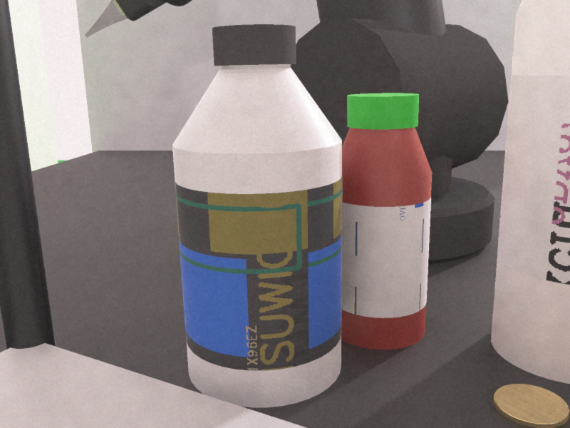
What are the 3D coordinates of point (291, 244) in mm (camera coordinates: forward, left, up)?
(191, -2, -10)

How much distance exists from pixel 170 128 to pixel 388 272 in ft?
2.246

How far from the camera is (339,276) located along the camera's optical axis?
21.5 centimetres

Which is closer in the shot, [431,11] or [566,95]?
[566,95]

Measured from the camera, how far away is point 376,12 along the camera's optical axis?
0.345 meters

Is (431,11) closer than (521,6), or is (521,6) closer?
(521,6)

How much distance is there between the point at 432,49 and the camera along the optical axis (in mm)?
341

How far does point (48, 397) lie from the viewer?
0.194 metres

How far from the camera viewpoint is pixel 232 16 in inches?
31.88

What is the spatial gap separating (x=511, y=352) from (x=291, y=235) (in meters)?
0.111

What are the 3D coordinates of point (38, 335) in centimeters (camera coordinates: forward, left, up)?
(23.0, 10.1, -5.0)

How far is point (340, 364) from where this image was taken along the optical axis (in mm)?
227

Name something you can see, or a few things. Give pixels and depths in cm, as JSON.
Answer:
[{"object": "coin", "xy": [531, 406], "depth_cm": 19.9}]

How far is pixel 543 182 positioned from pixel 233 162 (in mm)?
114

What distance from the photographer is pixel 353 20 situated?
32.8 cm

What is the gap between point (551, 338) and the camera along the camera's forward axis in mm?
215

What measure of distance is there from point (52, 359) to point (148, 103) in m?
0.689

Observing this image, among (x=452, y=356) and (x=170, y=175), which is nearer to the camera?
(x=452, y=356)
